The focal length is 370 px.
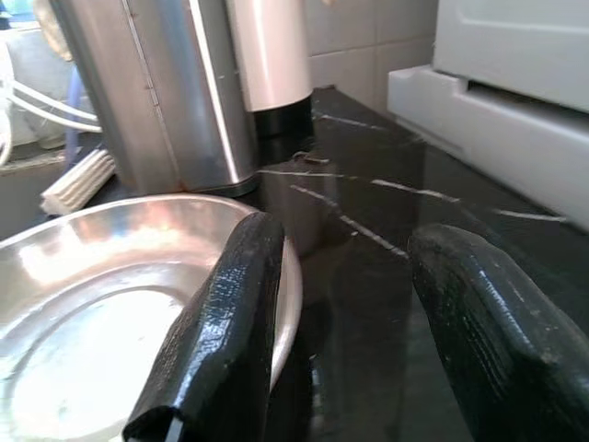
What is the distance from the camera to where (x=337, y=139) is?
0.388m

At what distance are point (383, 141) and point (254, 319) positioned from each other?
0.338m

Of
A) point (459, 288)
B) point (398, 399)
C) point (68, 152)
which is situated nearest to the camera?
point (459, 288)

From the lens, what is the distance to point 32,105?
0.415 m

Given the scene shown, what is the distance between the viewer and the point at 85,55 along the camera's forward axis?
245 mm

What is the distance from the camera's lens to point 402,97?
457 millimetres

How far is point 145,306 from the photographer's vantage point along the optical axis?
0.205 m

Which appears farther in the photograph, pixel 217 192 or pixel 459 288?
pixel 217 192

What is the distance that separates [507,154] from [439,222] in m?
0.120

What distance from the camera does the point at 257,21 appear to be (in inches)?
13.68

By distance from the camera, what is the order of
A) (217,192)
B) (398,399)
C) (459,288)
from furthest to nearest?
1. (217,192)
2. (398,399)
3. (459,288)

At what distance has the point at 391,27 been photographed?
542 mm

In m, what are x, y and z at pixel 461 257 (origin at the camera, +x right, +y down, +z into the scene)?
(0.033, 0.009, 0.073)

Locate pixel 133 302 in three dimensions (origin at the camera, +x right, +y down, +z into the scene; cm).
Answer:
(-9.1, 5.0, 20.7)

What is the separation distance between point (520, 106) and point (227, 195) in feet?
0.850

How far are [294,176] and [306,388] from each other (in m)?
0.203

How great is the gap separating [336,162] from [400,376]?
0.220 metres

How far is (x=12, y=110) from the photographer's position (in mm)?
445

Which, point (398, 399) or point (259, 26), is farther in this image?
point (259, 26)

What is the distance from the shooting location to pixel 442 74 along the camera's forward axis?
394 mm

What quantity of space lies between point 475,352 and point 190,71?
0.802 ft

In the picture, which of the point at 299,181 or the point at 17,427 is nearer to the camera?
the point at 17,427

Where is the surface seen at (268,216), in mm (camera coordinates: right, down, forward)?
(-7, 1, 94)
